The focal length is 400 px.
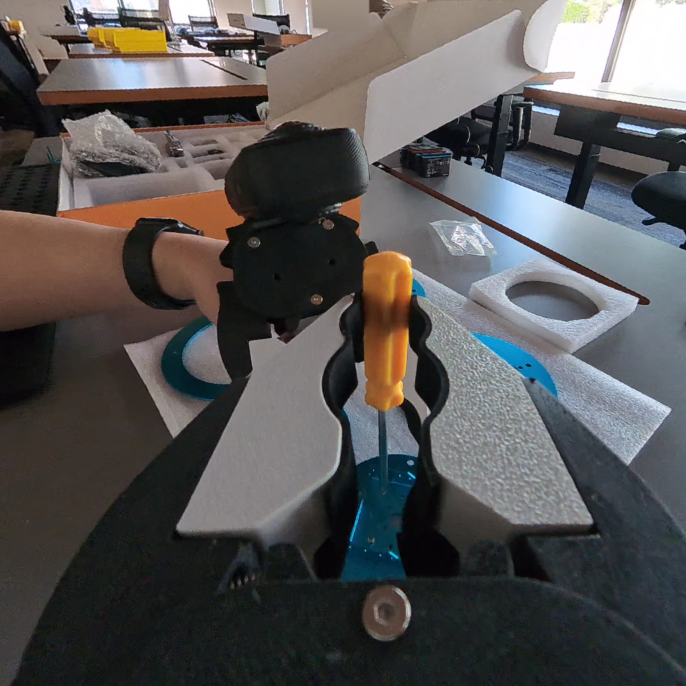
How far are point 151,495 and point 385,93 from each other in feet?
1.51

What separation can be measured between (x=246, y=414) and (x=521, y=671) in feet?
0.21

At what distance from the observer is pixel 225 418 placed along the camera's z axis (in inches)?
3.45

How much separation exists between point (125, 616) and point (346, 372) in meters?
0.06

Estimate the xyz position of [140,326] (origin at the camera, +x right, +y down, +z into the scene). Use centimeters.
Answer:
(-17.2, -1.7, 37.7)

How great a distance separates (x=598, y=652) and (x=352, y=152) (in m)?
0.14

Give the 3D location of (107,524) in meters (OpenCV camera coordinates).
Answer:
(-0.037, 0.028, 0.071)

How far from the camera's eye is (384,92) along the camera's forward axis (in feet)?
1.37

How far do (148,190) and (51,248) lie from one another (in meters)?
0.25

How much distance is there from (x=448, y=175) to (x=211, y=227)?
1.621 ft

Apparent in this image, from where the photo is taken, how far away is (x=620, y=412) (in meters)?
0.26

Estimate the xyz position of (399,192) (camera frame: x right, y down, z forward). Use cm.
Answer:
(9.8, -25.4, 65.3)

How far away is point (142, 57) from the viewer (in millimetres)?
2059

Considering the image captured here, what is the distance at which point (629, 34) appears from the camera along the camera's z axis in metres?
2.77

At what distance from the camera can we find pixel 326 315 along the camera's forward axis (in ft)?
0.39

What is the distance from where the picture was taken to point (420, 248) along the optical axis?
0.48 meters

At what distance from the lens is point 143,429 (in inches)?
11.23

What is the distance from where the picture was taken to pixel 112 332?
372mm
